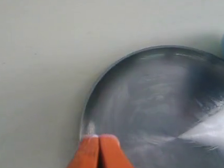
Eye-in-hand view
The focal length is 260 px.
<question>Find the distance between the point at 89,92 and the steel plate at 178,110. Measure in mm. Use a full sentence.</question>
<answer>In the real scene, the point at 89,92 and the steel plate at 178,110 are separated by 125 mm, point to point.</answer>
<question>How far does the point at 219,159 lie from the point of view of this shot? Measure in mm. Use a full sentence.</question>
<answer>The point at 219,159 appears at a camera distance of 343 mm.</answer>
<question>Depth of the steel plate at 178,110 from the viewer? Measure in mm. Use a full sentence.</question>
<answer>The picture puts the steel plate at 178,110 at a depth of 364 mm.</answer>
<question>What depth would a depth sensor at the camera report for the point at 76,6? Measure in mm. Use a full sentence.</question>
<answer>The distance from the camera to the point at 76,6 is 422 mm.</answer>
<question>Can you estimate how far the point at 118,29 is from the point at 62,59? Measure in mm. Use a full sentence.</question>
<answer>The estimated distance from the point at 118,29 to the point at 62,59 is 102 mm.</answer>
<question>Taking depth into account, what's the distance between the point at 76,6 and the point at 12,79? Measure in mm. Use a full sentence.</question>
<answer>The point at 76,6 and the point at 12,79 sit about 155 mm from each other.</answer>
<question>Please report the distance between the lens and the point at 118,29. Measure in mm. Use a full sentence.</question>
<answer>From where the picture was taken, the point at 118,29 is about 412 mm away.</answer>
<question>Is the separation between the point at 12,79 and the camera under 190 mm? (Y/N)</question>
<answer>N</answer>
